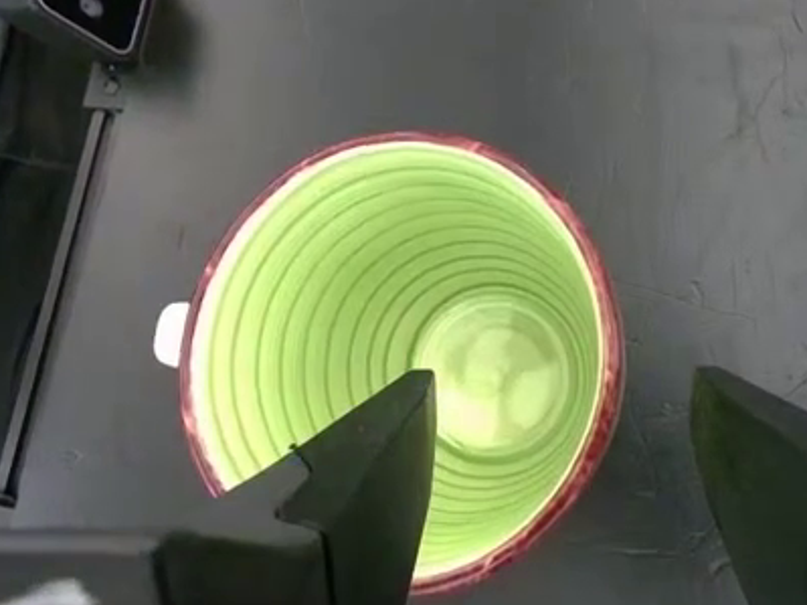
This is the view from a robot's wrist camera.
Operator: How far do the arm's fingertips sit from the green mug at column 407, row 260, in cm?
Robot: 6.8
